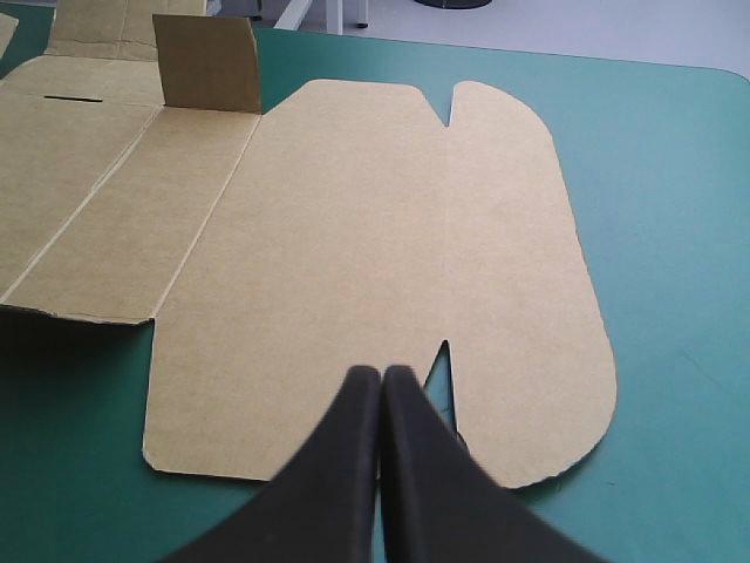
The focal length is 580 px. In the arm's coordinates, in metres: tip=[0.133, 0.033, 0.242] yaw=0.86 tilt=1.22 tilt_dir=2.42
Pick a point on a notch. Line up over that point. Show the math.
Notch: at (441, 365)
Going straight down, the gripper lands: below the picture
Offset right in the picture ~ 0.043 m
Offset up in the picture ~ 0.141 m
Picture right, in the arm's axes = (cos(yaw), sin(yaw)) = (cos(0.86), sin(0.86)) = (0.652, 0.758)
Picture up, in the arm's axes = (-sin(yaw), cos(yaw)) = (-0.758, 0.652)
Move = offset right * picture right + offset up * picture up = 0.043 * (0.652, 0.758) + 0.141 * (-0.758, 0.652) = (-0.079, 0.125) m
Target = tip + move = (0.133, 0.033) + (-0.079, 0.125) = (0.054, 0.158) m
Length of the move = sqrt((-0.079)**2 + 0.125**2) = 0.148 m
Lined up before the move (within 0.02 m)? 0.148 >= 0.02, so no
